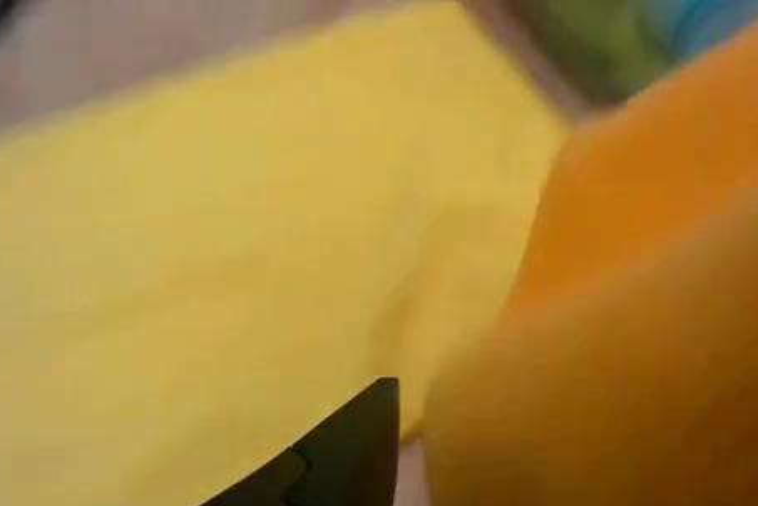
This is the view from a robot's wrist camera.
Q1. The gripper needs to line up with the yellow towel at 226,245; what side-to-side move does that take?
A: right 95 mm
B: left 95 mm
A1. B

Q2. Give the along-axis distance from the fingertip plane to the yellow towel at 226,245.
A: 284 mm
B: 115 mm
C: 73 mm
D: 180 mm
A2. B

